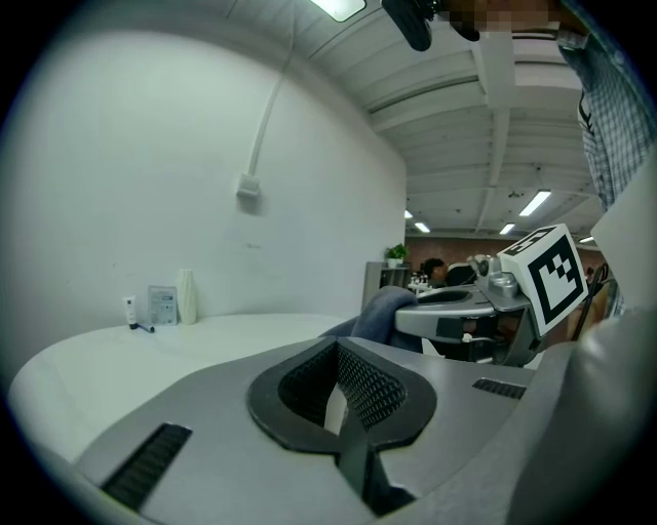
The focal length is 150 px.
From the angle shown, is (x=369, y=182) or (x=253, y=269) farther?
(x=369, y=182)

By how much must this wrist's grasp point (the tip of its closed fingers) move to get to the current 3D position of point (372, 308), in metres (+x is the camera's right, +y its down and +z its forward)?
(0.035, -0.002, 0.054)

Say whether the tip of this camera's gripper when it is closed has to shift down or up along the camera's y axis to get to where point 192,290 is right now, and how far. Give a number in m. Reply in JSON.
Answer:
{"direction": "down", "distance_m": 0.056}

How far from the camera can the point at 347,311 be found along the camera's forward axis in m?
1.233

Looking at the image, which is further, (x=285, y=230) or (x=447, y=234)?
(x=447, y=234)

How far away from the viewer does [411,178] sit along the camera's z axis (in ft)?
8.149

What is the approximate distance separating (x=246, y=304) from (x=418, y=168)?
291.5 cm

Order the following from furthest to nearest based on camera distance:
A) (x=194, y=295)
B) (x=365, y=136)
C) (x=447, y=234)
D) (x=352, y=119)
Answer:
1. (x=447, y=234)
2. (x=365, y=136)
3. (x=352, y=119)
4. (x=194, y=295)

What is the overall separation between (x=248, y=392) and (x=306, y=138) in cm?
112.3

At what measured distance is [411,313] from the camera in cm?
13.9

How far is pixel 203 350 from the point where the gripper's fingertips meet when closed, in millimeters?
504

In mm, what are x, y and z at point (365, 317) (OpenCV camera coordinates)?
(36, 61, 161)

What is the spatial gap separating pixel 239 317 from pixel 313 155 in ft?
3.285

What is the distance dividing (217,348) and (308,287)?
603mm

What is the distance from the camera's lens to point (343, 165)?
105.8 centimetres

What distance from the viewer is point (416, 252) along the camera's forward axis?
4.836m

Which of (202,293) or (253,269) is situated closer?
(202,293)

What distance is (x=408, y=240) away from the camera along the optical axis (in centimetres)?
486.3

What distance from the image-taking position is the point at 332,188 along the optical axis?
3.287 feet

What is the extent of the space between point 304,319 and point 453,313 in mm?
676

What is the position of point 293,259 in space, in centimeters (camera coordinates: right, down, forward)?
(-21.9, -0.8, 84.0)

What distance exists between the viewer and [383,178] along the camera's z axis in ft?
4.976

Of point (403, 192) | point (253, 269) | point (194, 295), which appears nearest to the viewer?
point (194, 295)

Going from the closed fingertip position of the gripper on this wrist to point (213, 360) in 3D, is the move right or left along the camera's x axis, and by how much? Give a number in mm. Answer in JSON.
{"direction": "left", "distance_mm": 336}

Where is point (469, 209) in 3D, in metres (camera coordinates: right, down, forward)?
(3.555, -1.346, 3.138)

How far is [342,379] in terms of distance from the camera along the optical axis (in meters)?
0.090

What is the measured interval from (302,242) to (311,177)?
0.404m
